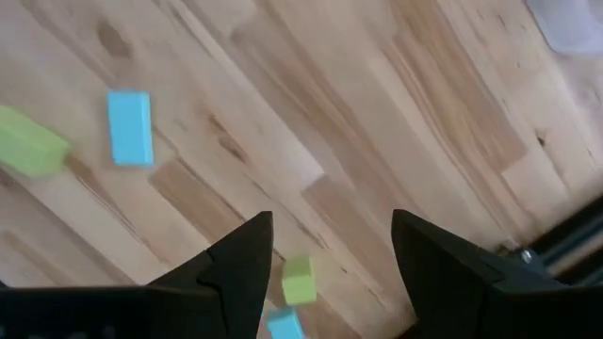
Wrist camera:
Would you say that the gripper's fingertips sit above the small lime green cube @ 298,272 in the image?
yes
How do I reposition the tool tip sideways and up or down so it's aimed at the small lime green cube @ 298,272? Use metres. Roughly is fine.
0.02 m to the left, 0.14 m down
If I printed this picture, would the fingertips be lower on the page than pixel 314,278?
no
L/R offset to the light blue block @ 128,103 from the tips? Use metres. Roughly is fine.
0.16 m to the left
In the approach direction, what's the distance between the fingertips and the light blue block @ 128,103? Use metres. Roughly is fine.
0.16 m
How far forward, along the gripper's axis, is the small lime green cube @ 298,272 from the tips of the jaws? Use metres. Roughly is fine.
0.14 m
